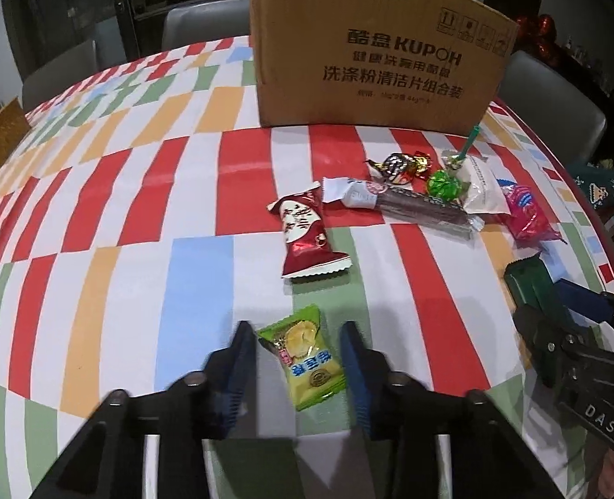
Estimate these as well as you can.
Query: How far is it from the spot at (355, 303) over to the spot at (285, 192) (millimeters)?
Result: 86
Query: Depth reading at the spot at (204, 155) (millimeters)?
Result: 197
Query: Now find how far the spot at (375, 305) is from the spot at (323, 353). Use millimeters.
Result: 42
Query: Give me the range from the camera to the spot at (355, 303). Use millimeters.
Result: 135
Query: Tell me which of the spot at (323, 353) and the spot at (375, 305) sits nearer to the lens.
Result: spot at (323, 353)
Query: Depth reading at the spot at (279, 128) (millimeters)?
Result: 220
Query: Based on this photo, what's the distance between the spot at (279, 128) and the spot at (204, 155) (millimeters)?
Result: 70
Query: Please determine whether the spot at (217, 355) is closer to the camera than the spot at (285, 192).
Result: Yep
